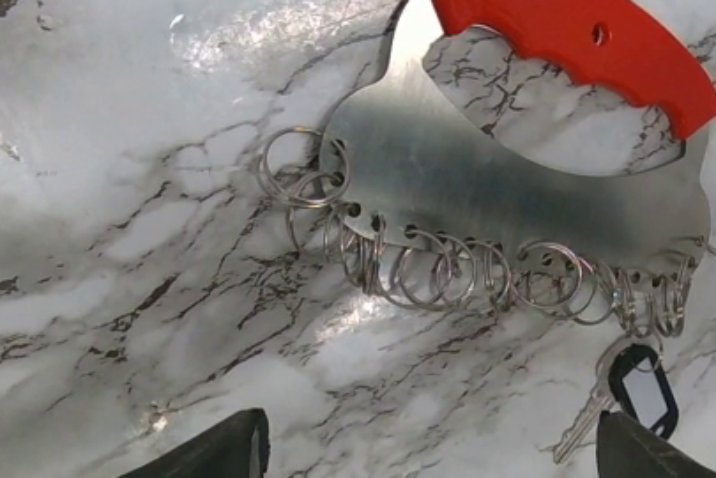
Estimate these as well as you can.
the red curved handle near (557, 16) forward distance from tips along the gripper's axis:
12.2 cm.
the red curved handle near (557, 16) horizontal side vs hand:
Right.
